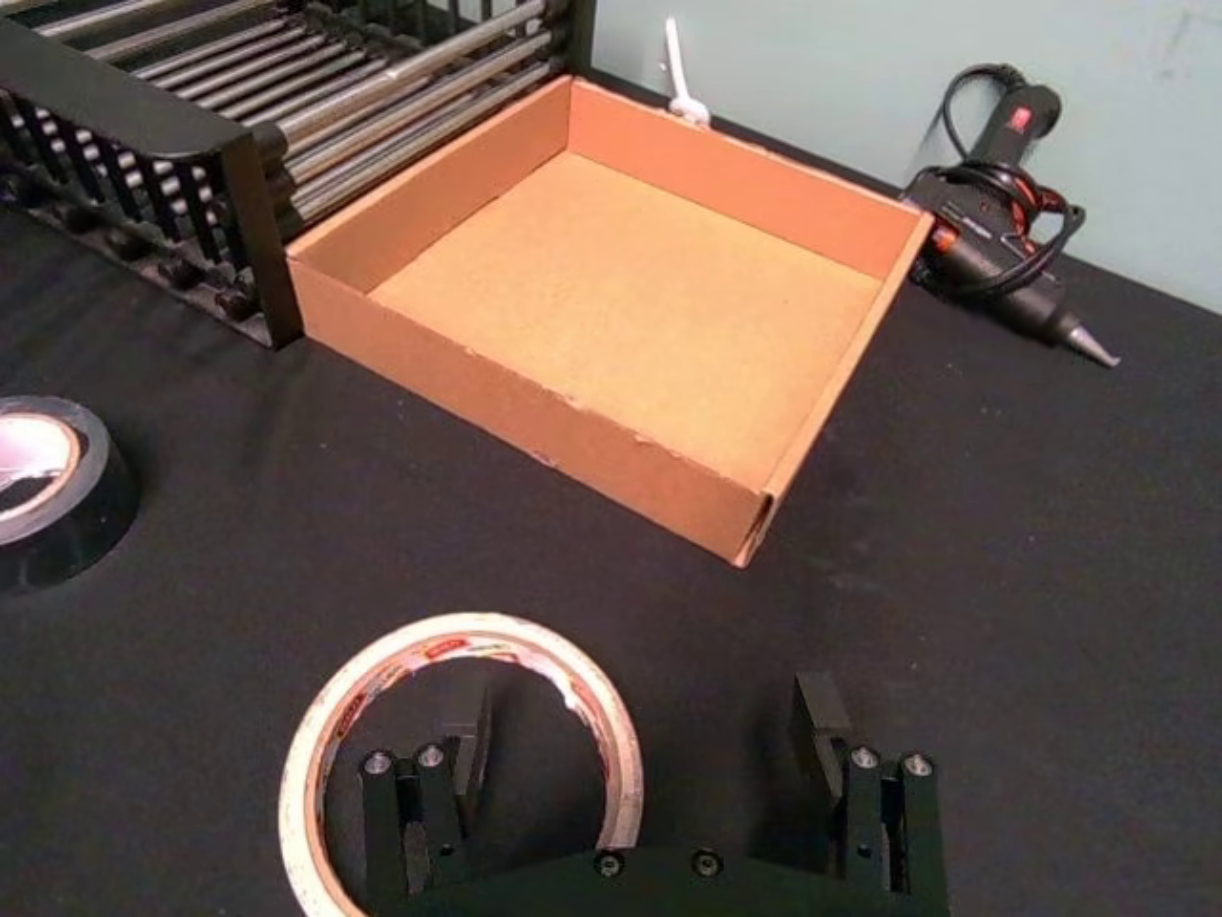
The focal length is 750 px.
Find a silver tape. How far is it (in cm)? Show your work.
Position in the image: (86, 533)
Edges: (68, 400), (68, 577)
Apparent size = 577 - 400 = 177 px
Physical size ≈ 5.6 cm
Depth = focal length · physical size / apparent size = 750 · 5.6 / 177 = 23.7 cm
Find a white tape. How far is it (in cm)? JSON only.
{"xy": [466, 637], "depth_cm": 22.2}
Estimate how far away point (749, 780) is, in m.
0.208
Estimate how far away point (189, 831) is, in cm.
18.6
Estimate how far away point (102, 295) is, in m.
0.305
